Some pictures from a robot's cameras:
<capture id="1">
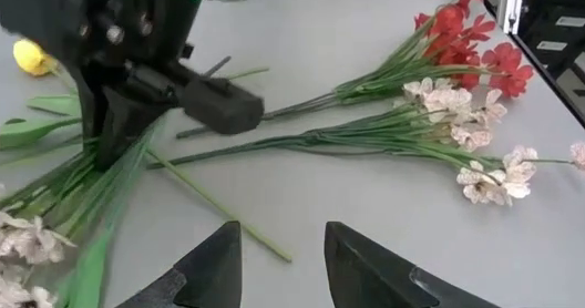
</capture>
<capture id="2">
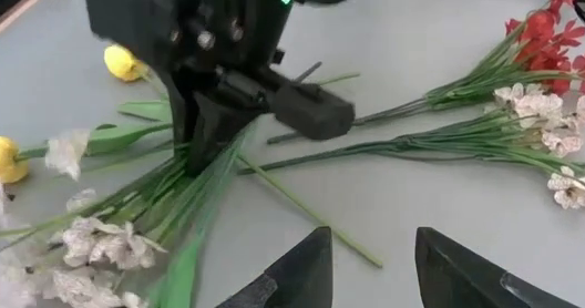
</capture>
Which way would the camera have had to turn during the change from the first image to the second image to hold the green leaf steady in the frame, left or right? right
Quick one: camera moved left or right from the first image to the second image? left
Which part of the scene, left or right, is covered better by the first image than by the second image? right
